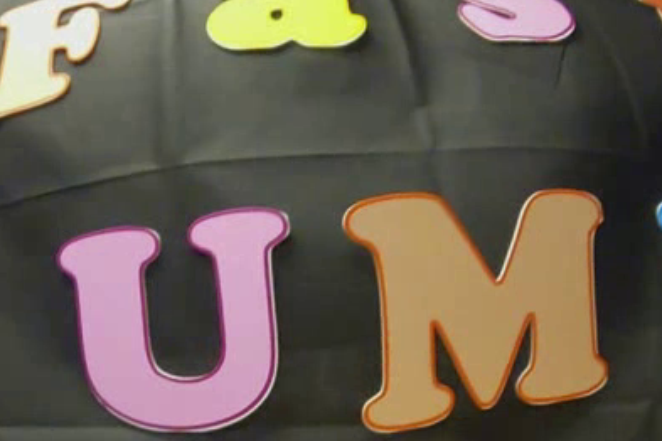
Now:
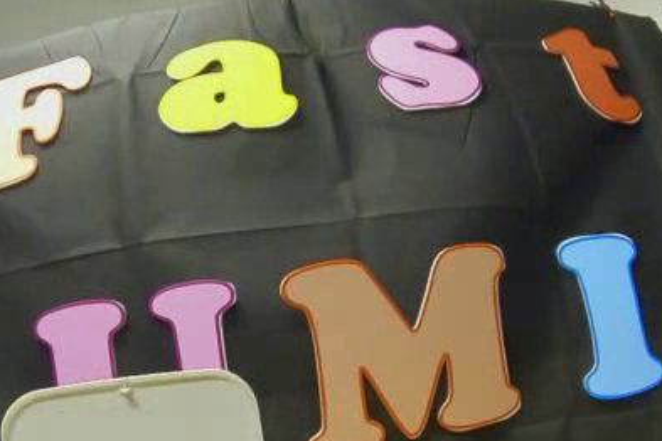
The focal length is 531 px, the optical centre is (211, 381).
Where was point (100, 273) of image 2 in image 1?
[134, 198]
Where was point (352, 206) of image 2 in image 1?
[429, 136]
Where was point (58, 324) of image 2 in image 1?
[84, 253]
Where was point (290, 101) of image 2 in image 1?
[358, 22]
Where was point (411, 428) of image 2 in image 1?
[484, 397]
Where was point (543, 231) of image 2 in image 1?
[643, 186]
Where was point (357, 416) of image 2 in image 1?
[424, 377]
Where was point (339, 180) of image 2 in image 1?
[414, 108]
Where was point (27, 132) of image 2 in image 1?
[60, 51]
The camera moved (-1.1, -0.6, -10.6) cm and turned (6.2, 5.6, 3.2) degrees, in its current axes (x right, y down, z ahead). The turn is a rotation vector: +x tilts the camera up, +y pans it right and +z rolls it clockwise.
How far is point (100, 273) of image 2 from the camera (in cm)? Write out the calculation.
Match in image 1: (134, 198)
Lens distortion: too large to triangulate
Depth ≈ 77.3 cm
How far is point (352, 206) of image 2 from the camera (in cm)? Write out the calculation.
Match in image 1: (429, 136)
Lens distortion: too large to triangulate
Depth ≈ 71.7 cm
